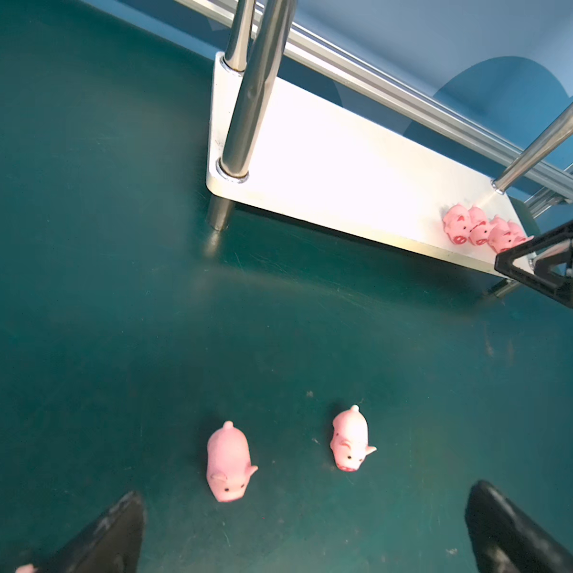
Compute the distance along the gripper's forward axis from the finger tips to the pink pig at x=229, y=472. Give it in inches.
About 3.6 in.
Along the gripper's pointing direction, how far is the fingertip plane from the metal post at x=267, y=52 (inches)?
7.5 in forward.
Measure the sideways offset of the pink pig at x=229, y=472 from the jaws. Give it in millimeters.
Approximately 49 mm left.
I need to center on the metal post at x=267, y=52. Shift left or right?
The metal post at x=267, y=52? left.
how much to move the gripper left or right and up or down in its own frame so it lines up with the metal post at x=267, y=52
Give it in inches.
You'd move 0.8 in left and 5.3 in up.
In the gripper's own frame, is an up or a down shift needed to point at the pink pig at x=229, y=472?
Go down.
